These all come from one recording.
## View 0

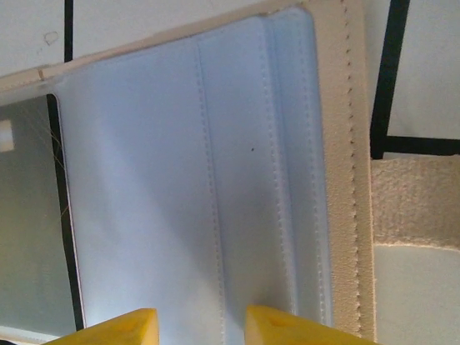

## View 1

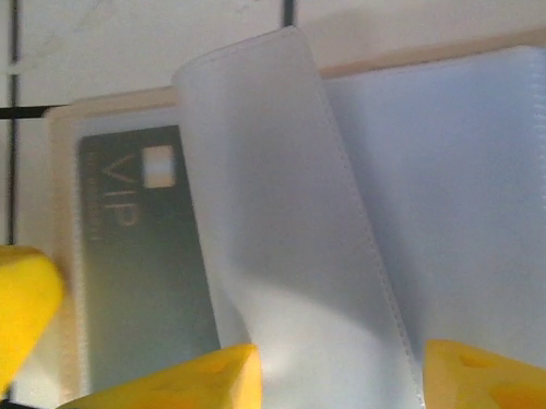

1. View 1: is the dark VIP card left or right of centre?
Left
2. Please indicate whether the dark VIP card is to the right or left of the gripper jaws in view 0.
Left
